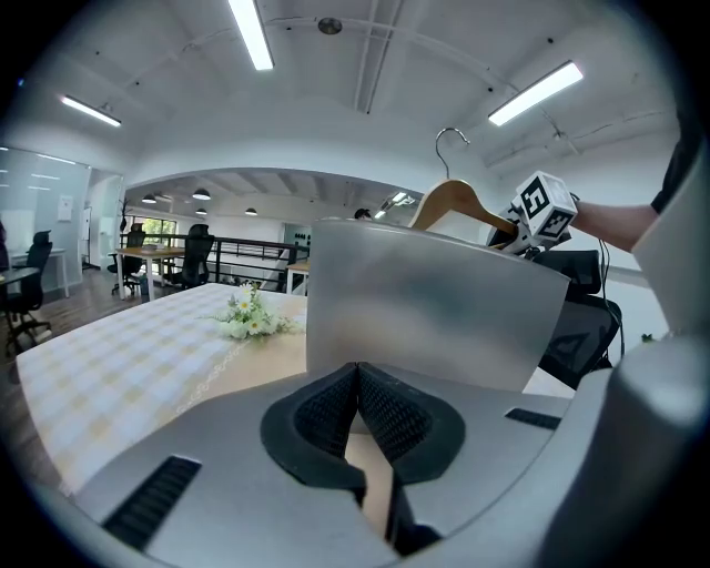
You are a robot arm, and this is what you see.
Input: What depth does the camera see the surface at (275, 145) at? Measure in cm. Format: JSON
Output: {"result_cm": 219.8}
Input: What depth does the camera see the surface at (203, 271) at? Measure in cm. Format: JSON
Output: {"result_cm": 194.8}
Input: What depth does the camera see the surface at (435, 276) at? Measure in cm. Format: JSON
Output: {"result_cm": 12.8}
Input: What depth does the camera see the surface at (314, 422) at? Measure in cm. Format: JSON
Output: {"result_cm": 6.5}
Input: What depth does the camera see the surface at (419, 361) at? Measure in cm. Format: JSON
Output: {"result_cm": 14.7}
